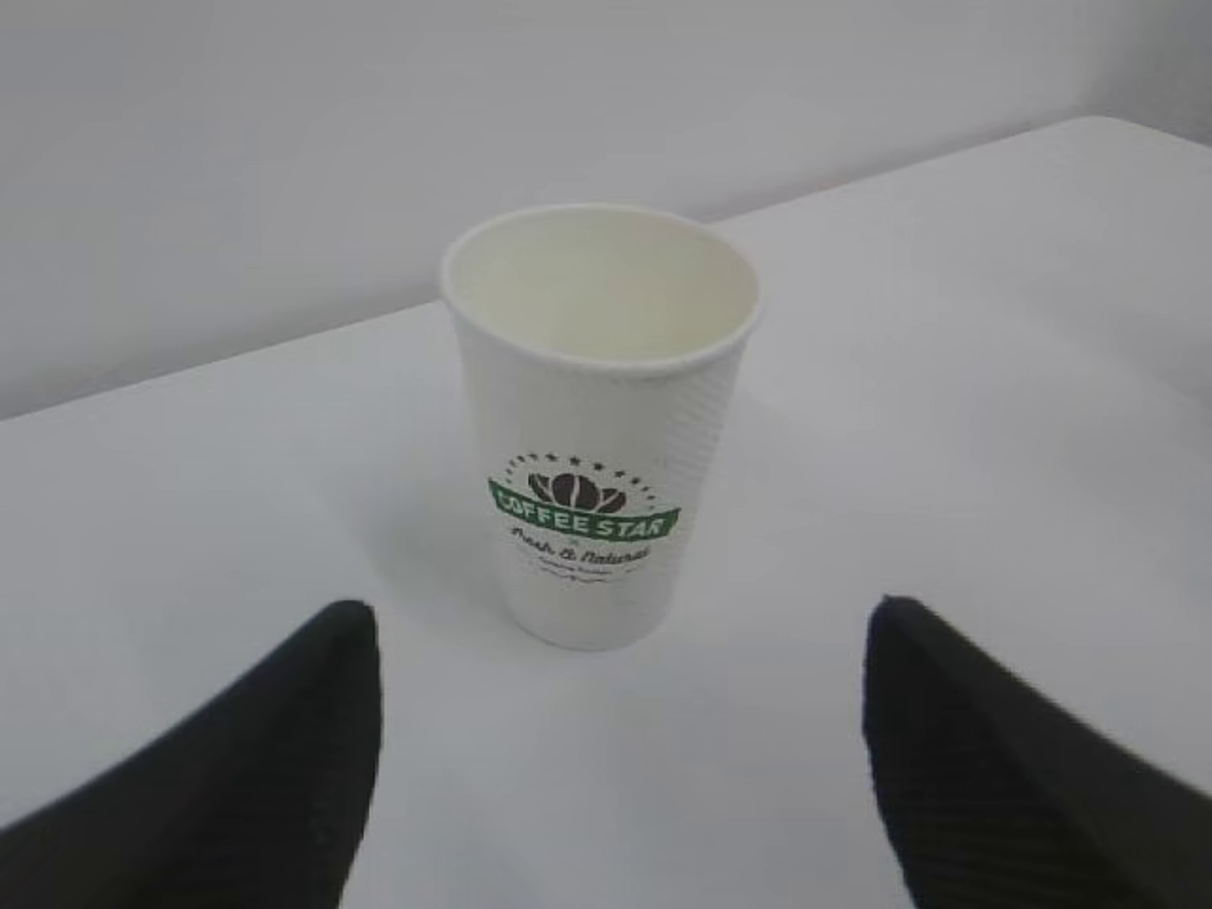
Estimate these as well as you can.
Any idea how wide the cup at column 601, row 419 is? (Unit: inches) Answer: 2.7 inches
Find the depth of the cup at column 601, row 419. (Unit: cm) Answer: 22.0 centimeters
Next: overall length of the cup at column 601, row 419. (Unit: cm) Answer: 12.8 centimeters
